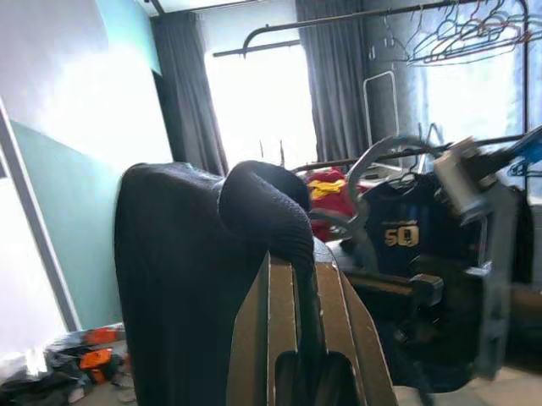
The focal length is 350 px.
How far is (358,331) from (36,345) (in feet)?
4.636

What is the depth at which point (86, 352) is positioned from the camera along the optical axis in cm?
109.0

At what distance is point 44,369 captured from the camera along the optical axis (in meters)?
1.003

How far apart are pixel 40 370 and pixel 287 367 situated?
48.77 inches

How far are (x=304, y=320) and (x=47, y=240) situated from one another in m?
1.494

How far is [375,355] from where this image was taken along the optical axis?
0.220 ft

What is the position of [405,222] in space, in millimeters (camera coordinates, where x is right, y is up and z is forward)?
(387, -59, 1017)

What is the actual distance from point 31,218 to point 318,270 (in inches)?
56.79

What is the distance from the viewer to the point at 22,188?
3.980 feet

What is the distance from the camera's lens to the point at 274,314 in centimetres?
7.2

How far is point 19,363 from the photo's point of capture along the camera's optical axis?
3.335ft

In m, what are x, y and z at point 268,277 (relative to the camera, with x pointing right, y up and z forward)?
(-0.001, -0.017, 0.079)

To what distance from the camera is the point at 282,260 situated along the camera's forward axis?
0.282 feet

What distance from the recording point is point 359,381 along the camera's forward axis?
0.064 metres

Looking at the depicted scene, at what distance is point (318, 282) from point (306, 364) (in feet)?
0.058

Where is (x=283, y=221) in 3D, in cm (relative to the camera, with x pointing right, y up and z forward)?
(0.2, -0.5, 9.1)

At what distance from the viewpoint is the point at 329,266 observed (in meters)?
0.083
